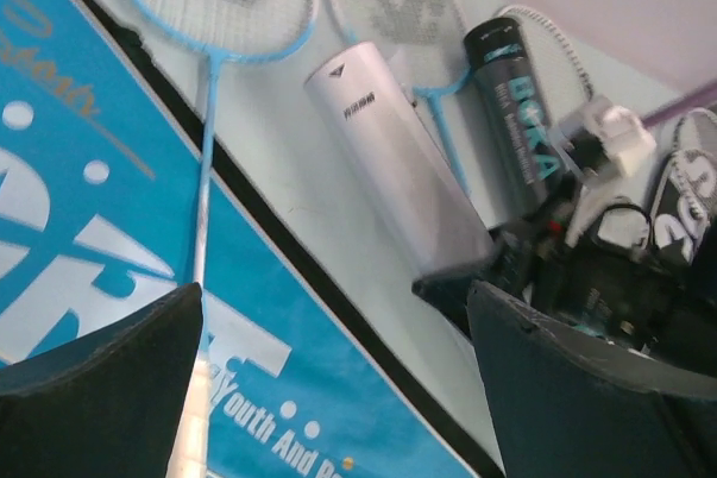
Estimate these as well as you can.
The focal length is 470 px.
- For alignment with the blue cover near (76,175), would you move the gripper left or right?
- left
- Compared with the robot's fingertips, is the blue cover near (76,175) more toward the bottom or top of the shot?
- top
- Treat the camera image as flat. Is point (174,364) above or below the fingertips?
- below
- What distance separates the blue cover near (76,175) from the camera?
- about 32.2 centimetres
